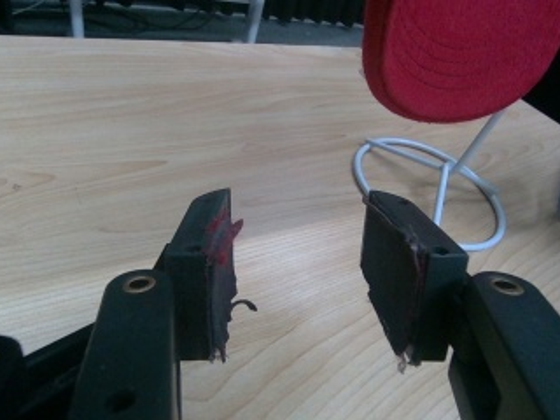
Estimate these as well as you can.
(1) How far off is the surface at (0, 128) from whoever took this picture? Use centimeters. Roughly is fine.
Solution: Maybe 25 cm.
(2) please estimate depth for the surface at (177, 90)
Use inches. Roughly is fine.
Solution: Roughly 13 in.
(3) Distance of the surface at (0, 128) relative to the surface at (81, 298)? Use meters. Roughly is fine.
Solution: They're about 0.15 m apart.
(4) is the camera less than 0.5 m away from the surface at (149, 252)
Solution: Yes
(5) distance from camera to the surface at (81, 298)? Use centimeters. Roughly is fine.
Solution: It's 18 cm away.
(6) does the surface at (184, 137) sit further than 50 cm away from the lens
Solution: No
